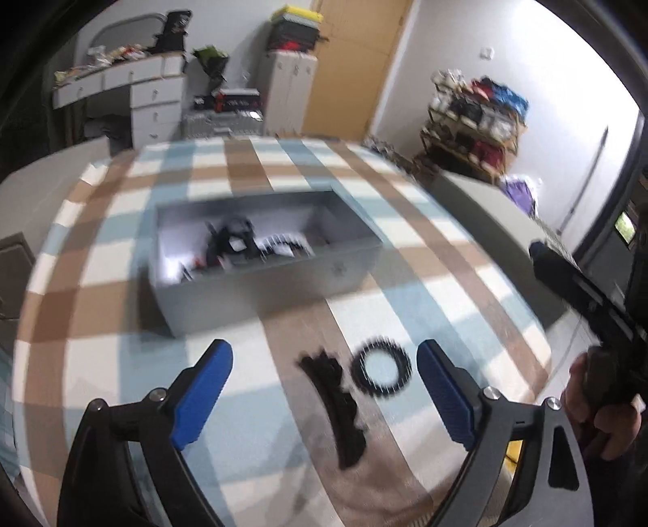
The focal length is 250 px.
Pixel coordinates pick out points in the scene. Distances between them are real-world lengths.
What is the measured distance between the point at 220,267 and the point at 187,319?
0.055 m

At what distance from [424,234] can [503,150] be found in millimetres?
1285

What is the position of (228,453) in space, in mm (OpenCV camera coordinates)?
(-62, 114, 122)

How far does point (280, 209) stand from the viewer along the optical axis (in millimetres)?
246

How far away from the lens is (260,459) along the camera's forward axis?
0.410ft

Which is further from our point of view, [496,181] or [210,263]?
[496,181]

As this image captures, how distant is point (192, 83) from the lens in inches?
47.48

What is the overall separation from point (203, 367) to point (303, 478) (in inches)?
4.29

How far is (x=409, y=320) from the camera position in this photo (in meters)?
0.238

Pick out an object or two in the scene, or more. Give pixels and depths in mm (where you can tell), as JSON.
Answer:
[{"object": "open grey box", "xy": [267, 292], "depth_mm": 179}, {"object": "checked tablecloth", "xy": [425, 260], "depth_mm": 316}, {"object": "black ring-shaped bracelet", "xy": [356, 367]}]

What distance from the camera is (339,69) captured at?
1.613 metres

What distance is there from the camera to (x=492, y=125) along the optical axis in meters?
0.973

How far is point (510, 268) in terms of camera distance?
368 millimetres

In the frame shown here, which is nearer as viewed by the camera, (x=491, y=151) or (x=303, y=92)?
(x=491, y=151)

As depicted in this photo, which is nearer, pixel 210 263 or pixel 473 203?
pixel 210 263

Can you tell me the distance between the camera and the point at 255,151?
0.447 meters

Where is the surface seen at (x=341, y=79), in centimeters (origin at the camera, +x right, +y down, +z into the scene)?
(15.3, -175.6, 170.5)

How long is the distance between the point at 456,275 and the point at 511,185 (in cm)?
125.5
